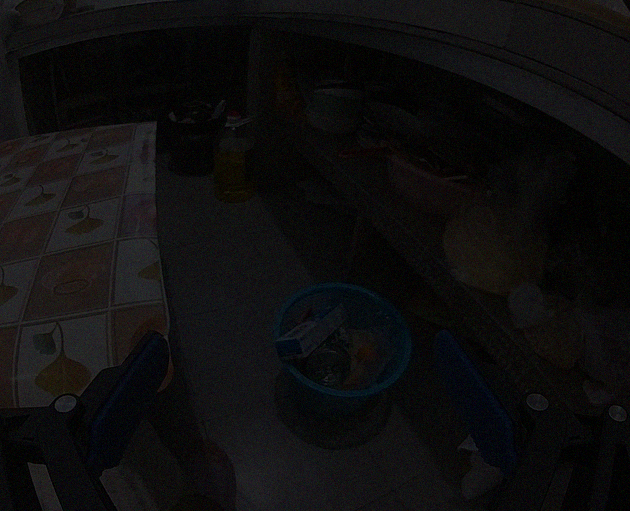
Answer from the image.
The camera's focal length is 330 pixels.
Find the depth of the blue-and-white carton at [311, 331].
544 mm
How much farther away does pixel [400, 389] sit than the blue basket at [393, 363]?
148 mm
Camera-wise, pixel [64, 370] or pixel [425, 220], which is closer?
pixel [64, 370]
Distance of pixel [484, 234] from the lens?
484 mm
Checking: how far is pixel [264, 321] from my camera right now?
844 mm
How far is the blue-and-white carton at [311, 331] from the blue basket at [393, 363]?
172 mm
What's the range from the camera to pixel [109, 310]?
234 mm
